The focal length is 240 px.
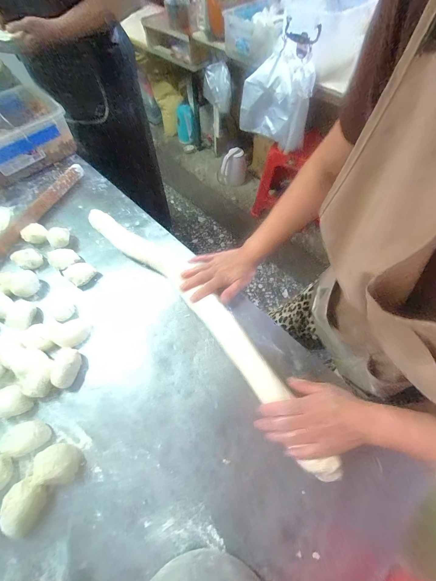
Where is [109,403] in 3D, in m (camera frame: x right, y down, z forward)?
(-0.186, 0.194, 0.414)

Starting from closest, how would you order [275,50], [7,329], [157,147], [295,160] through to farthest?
[7,329] < [275,50] < [295,160] < [157,147]

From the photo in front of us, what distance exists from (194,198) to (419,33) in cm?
183.6

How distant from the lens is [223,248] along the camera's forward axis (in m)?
1.63

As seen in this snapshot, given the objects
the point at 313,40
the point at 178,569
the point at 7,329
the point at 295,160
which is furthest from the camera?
the point at 295,160

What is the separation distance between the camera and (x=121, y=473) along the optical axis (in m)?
0.37

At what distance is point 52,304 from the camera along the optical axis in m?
0.51

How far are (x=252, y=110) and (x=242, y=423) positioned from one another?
4.518 ft

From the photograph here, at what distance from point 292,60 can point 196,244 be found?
3.302 ft

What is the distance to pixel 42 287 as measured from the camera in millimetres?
536

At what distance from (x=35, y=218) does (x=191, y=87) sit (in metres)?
1.83

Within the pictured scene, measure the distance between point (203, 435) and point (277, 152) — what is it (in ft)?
4.94

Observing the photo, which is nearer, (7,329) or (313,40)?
(7,329)

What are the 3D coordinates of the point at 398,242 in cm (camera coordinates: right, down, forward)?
(15.7, -4.2, 21.0)

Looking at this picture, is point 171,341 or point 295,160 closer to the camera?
point 171,341

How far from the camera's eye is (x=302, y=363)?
44.9cm

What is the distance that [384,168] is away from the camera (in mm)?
203

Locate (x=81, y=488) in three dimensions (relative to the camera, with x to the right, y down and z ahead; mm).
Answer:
(-203, 295, 359)

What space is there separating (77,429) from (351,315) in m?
0.49

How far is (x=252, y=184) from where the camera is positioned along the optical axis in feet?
6.51

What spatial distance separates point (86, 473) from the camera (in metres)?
0.37

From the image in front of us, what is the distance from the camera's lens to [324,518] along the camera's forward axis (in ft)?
1.12

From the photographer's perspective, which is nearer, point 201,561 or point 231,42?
point 201,561
